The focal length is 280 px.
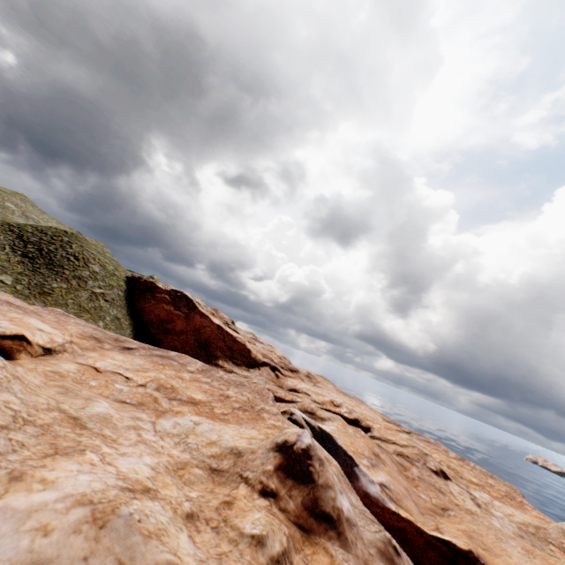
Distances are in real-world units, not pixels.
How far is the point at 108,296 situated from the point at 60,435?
101 ft

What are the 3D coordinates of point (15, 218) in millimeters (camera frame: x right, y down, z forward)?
(-50840, -12185, 53781)

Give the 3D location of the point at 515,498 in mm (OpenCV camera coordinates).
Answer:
(34121, 31661, 41438)

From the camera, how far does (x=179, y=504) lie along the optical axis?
10.4m

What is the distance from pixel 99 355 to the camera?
23.0m

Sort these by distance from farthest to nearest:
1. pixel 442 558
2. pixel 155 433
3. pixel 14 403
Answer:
pixel 442 558
pixel 155 433
pixel 14 403

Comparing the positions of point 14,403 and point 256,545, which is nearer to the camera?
point 256,545

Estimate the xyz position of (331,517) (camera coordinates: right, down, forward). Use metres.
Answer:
(2.24, 10.74, 12.90)

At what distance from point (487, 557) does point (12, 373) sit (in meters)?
28.6

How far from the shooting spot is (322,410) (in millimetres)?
28234

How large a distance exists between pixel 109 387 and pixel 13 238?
100ft

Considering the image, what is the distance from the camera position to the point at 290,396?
120 feet

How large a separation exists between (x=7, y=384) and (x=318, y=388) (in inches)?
1736

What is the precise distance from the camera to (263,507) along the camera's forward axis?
478 inches

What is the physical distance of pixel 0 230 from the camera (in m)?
35.8

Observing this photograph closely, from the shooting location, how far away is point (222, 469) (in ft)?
46.5

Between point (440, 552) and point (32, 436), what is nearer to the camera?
point (32, 436)

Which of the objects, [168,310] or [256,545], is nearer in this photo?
[256,545]

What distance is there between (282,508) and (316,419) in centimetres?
1435

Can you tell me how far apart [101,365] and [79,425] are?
10351mm

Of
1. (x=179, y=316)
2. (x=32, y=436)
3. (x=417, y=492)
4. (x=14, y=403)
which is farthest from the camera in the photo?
(x=179, y=316)

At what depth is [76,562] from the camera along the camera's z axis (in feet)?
21.9

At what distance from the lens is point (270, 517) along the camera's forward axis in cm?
1160
